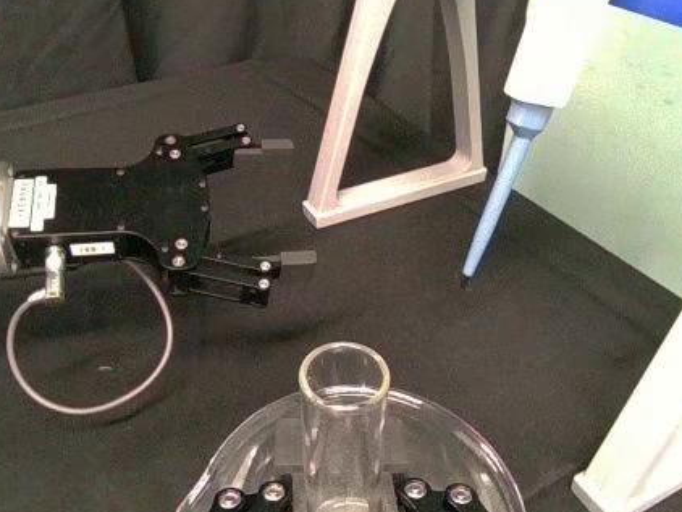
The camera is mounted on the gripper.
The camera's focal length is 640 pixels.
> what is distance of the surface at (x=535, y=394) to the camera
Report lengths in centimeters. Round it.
Roughly 38cm from the viewpoint.
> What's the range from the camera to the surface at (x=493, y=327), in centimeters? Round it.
Roughly 42cm.
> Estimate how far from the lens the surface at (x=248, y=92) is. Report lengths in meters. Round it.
I'd say 0.70m.
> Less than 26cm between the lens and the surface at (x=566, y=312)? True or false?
false
